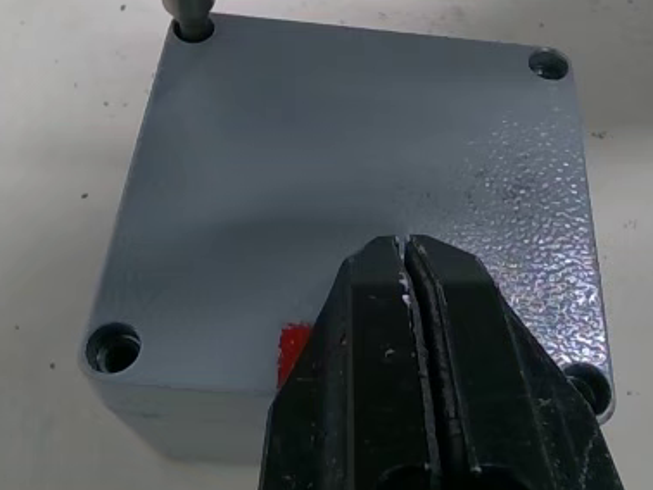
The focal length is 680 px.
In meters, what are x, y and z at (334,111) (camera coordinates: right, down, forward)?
(0.001, -0.023, 0.113)

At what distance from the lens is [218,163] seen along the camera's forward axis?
0.365 feet

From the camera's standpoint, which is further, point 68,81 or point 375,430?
point 68,81

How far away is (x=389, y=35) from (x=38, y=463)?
0.354ft

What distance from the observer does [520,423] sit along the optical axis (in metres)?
0.06

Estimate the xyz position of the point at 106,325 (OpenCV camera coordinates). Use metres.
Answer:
(-0.031, 0.011, 0.098)

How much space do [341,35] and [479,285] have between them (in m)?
0.06

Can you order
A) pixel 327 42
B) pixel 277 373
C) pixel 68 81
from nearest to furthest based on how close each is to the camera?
pixel 277 373
pixel 327 42
pixel 68 81

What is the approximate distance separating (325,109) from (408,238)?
27mm

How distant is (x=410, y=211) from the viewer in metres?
0.11

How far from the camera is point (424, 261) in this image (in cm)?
9.3

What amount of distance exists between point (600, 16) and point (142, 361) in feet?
0.59

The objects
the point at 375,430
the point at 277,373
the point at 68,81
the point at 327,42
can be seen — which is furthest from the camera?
the point at 68,81

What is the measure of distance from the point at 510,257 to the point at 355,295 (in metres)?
0.03

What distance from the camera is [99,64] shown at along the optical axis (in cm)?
18.6

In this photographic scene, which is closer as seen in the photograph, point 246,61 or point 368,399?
point 368,399

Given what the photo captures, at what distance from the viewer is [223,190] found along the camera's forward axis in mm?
110

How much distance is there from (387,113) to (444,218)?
2.1cm

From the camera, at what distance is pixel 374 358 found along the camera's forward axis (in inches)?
2.75

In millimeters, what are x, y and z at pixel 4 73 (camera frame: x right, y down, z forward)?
(-88, -47, 183)

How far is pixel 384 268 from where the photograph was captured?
0.299ft

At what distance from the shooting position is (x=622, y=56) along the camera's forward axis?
0.20m
